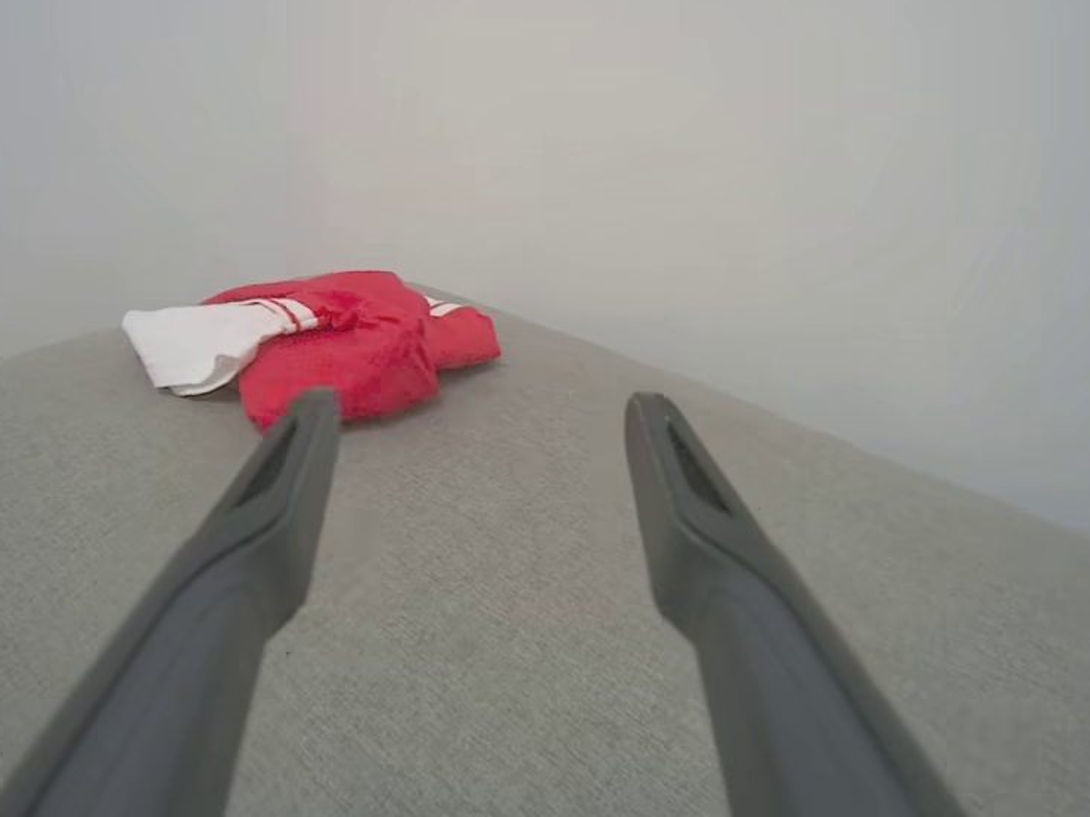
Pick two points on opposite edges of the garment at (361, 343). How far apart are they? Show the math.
True size ≈ 21.2 cm
Edges: (150, 373), (491, 325)
Apparent size = √((491 − 150)² + (373 − 325)²) = 344 px
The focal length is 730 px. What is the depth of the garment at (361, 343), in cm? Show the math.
Depth = focal length × true size / apparent size = 730 × 21.2 / 344 = 45.0 cm
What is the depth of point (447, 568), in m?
0.30
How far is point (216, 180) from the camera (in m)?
1.08
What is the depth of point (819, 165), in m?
0.58
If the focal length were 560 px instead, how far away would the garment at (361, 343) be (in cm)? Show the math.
Depth = focal length × true size / apparent size = 560 × 21.2 / 344 = 34.5 cm
